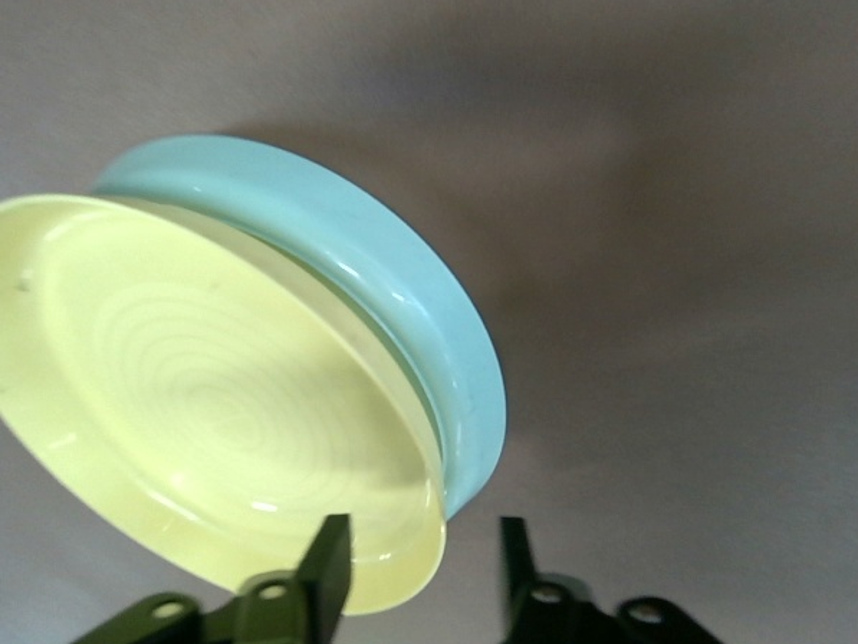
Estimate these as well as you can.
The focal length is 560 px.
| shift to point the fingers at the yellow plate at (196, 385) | 78 mm to the left, 43 mm up. |
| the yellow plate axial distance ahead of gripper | 26 mm. |
